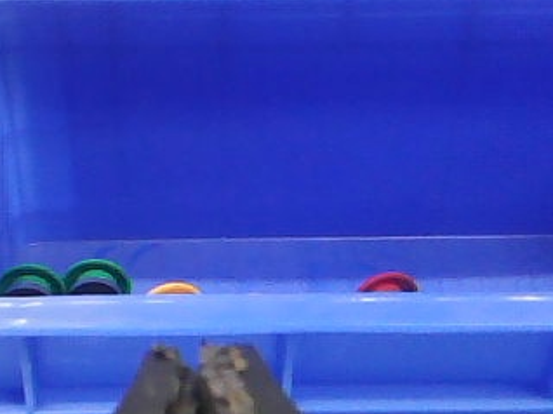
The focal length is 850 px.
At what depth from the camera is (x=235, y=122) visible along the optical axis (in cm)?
51.1

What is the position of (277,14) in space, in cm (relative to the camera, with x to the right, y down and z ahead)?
(0.0, -10.9, 48.4)

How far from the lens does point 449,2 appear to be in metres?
0.49

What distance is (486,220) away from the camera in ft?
1.84

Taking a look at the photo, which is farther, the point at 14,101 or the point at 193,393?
the point at 14,101

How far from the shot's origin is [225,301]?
0.684ft

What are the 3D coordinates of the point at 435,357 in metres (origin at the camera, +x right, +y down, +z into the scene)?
(0.039, 0.037, 0.217)

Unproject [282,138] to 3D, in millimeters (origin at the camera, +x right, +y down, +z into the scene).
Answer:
(4, -42, 519)

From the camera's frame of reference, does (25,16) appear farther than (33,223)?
No

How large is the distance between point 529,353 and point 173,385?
13.7 centimetres

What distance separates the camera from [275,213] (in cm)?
54.2

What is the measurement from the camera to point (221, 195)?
53.3 cm

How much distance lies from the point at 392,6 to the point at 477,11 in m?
0.05

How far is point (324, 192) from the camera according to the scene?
53.8 cm

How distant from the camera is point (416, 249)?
54.7 cm

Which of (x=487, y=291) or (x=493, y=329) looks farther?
(x=487, y=291)

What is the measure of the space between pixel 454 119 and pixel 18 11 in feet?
0.86

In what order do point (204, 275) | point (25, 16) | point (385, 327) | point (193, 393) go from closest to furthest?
point (193, 393) < point (385, 327) < point (25, 16) < point (204, 275)

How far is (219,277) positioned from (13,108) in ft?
0.52

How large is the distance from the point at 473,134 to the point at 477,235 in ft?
0.23

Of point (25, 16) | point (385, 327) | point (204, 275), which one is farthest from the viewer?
point (204, 275)

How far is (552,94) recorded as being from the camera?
20.63 inches

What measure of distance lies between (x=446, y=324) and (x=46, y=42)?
34.2 cm
